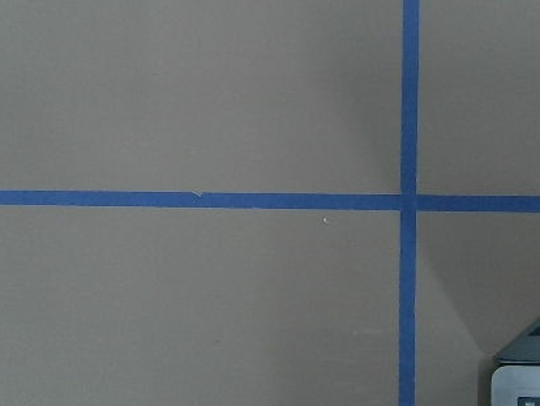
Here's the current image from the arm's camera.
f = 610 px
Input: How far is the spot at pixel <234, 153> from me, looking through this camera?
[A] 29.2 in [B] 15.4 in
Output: B
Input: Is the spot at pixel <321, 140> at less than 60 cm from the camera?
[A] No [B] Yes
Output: B
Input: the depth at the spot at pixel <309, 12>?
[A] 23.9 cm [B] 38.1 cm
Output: B
